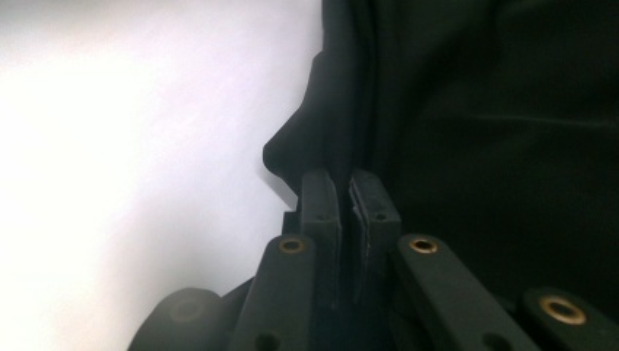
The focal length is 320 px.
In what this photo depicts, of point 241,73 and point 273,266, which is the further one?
point 241,73

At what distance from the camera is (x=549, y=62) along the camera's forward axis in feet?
0.552

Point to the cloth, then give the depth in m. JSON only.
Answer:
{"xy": [497, 110], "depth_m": 0.166}

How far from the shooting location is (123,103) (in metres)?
0.162

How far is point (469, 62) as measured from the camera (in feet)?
0.564

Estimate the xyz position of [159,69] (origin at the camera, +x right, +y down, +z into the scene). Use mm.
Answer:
(-80, -57, 170)

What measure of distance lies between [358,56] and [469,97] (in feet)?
0.209

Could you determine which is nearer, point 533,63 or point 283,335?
point 283,335

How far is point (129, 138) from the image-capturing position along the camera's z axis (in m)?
0.154

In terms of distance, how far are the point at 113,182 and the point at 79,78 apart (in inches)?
2.65

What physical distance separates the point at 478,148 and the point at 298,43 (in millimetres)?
109

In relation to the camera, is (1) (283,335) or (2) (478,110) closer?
(1) (283,335)

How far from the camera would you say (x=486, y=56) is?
173mm

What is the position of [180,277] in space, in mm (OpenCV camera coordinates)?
(-54, 42, 132)

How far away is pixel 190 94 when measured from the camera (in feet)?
0.536

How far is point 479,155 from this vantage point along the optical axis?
0.501ft

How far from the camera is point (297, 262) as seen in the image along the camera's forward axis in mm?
64

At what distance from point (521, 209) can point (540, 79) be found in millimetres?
78
